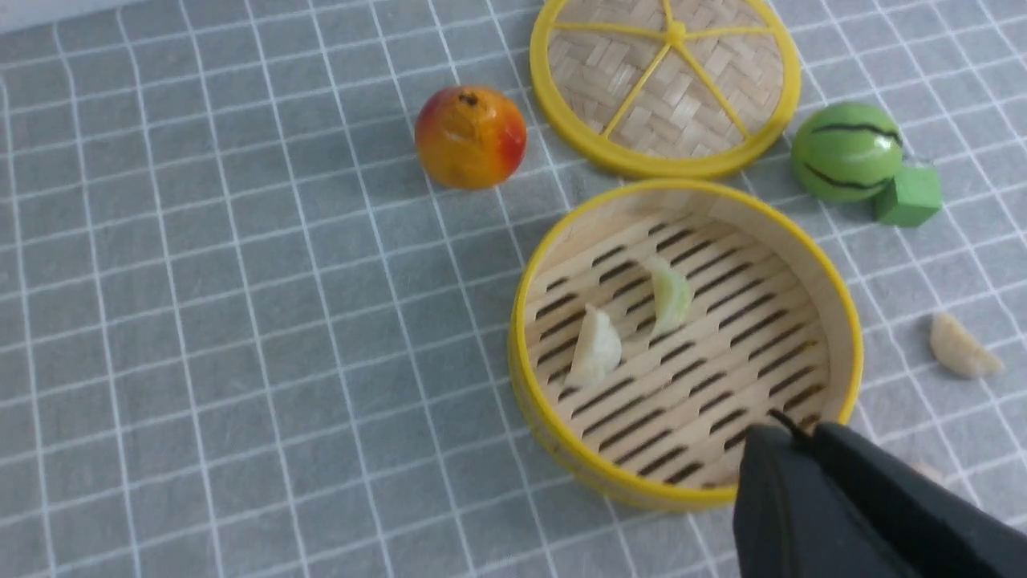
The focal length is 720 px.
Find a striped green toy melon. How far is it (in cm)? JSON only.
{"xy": [847, 152], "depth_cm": 53.0}
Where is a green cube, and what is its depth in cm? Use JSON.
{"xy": [907, 195], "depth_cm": 55.3}
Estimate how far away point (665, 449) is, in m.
0.471
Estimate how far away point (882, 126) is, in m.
0.530
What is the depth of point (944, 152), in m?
0.624
